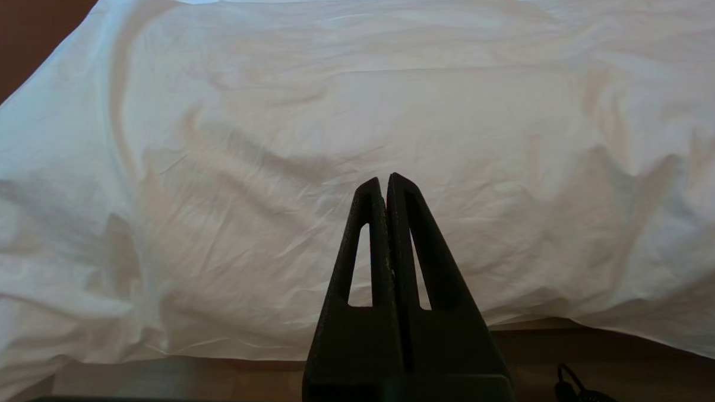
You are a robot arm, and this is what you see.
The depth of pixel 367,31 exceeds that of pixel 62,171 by 12 centimetres.
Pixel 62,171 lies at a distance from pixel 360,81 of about 30 centimetres.
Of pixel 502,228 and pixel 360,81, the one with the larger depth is pixel 360,81.
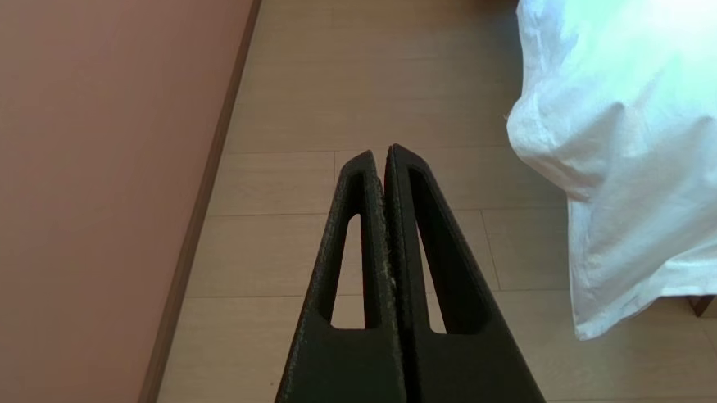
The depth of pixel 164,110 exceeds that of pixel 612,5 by 29 centimetres.
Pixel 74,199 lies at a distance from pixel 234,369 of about 38 centimetres.
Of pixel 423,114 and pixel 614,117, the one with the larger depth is pixel 423,114.
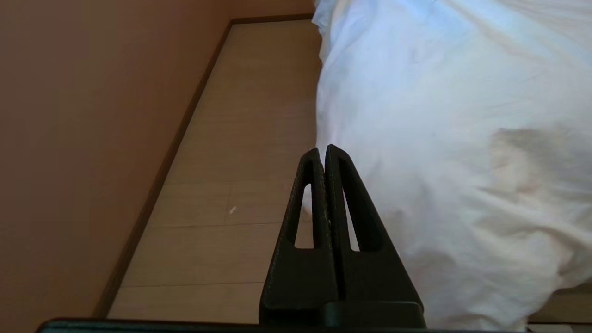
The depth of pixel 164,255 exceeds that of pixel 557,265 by 57 centimetres.
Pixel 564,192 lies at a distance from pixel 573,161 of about 4 centimetres.
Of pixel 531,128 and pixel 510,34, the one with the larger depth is pixel 510,34.
